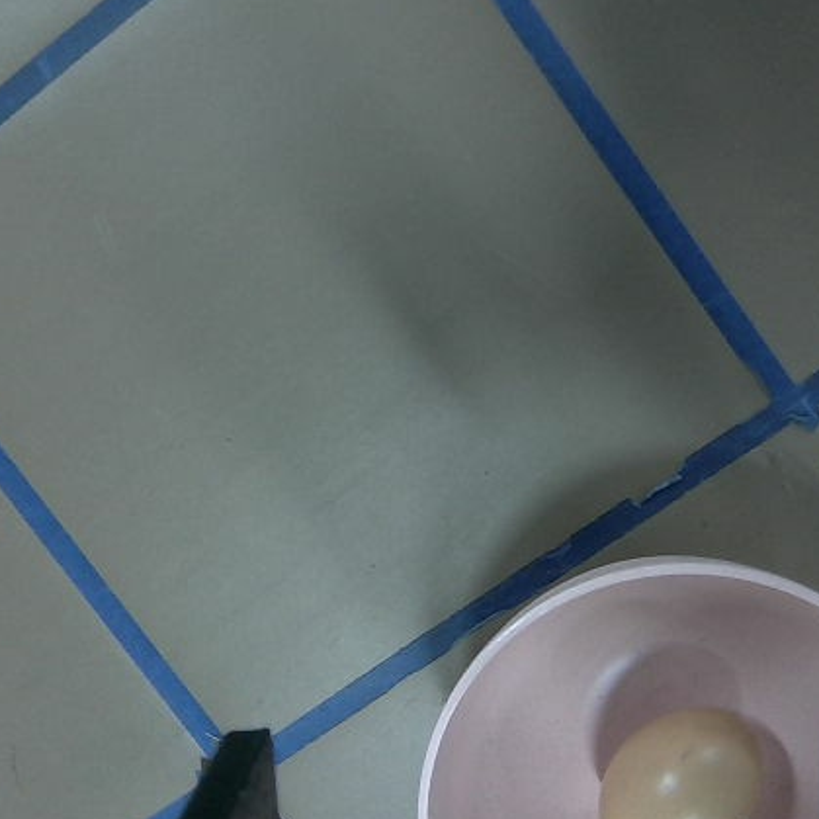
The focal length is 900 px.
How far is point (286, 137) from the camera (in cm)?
29.1
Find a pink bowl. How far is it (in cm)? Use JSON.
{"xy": [636, 642], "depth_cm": 29.9}
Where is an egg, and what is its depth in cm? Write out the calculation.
Pixel: (679, 792)
Edge pixels: (601, 789), (759, 789)
Size in pixels = 759 - 601 = 158 px
Actual size: about 5.1 cm
Depth = focal length * actual size / size in pixels = 900 * 5.1 / 158 = 29.1 cm
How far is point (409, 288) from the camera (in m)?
0.295
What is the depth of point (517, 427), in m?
0.299
